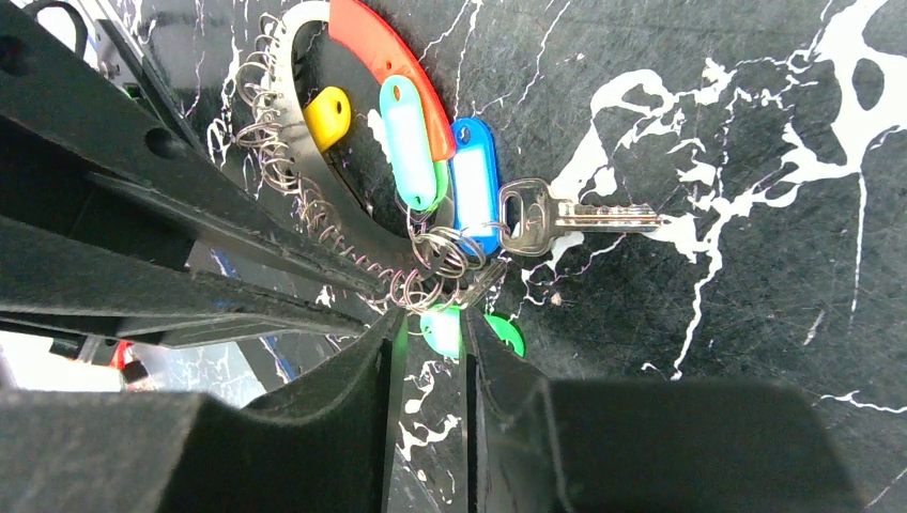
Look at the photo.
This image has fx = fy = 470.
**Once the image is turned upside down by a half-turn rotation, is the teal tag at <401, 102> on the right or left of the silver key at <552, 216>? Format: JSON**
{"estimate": "right"}

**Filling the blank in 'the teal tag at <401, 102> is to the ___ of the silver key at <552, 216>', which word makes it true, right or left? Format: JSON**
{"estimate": "left"}

